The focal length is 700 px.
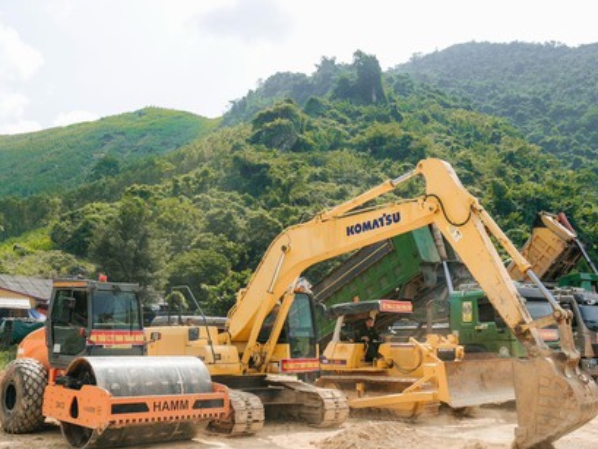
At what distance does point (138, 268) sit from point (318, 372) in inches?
1098

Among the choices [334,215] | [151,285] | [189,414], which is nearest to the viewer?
[189,414]

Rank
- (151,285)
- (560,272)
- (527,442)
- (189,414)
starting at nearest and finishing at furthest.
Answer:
(527,442), (189,414), (560,272), (151,285)

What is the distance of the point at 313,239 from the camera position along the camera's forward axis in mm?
11130

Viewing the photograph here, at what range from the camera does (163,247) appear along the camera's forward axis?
40480mm

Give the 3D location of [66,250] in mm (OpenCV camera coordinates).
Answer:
(-18637, 2121, 56564)

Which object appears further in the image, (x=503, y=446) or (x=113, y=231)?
(x=113, y=231)

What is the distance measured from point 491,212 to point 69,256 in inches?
1264

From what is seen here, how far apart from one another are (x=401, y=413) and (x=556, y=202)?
4517cm

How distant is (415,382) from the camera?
11618 millimetres

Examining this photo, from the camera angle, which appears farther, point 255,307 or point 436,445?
point 255,307

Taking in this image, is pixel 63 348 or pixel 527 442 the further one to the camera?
pixel 63 348

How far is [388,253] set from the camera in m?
18.2

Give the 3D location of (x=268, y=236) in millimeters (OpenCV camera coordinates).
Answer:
(-2046, 788, 46766)

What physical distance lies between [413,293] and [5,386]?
10.7 metres

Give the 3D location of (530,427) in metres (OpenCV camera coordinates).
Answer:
(2.53, 2.23, 7.50)

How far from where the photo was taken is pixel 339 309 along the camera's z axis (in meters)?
13.5

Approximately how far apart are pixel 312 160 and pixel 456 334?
2232 inches

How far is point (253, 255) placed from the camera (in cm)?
4604

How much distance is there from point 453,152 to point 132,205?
44.1 m

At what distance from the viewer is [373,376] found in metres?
12.6

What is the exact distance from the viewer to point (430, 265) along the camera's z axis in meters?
18.0

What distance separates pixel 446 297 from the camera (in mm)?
18167
